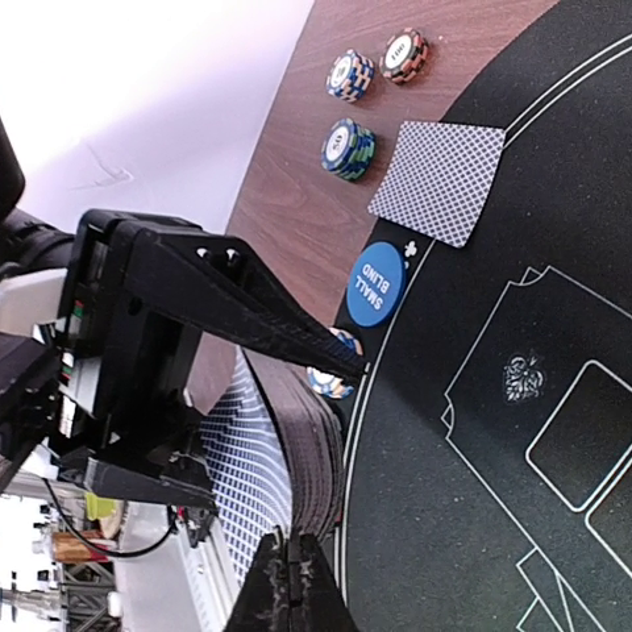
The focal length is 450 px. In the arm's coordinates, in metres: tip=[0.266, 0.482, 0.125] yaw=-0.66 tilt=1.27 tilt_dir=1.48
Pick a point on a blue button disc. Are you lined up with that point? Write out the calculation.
Blue button disc: pixel (377, 279)
Where the gripper would land, going straight down: (534, 524)
Gap right in the image ≈ -0.059 m
Gap up in the image ≈ 0.140 m
Image right, in the arm's axes = (cos(yaw), sin(yaw)) = (cos(-0.66), sin(-0.66)) = (0.790, -0.613)
Image up, in the arm's axes = (-sin(yaw), cos(yaw)) = (0.613, 0.790)
Move = gap right × image right + gap up × image up = -0.059 × (0.790, -0.613) + 0.140 × (0.613, 0.790) = (0.039, 0.147) m
New position = tip + move = (0.266, 0.482) + (0.039, 0.147) = (0.305, 0.629) m
Distance to move = √(0.039² + 0.147²) = 0.152 m
Lined up (within 0.02 m)? 0.152 ≥ 0.02, so no
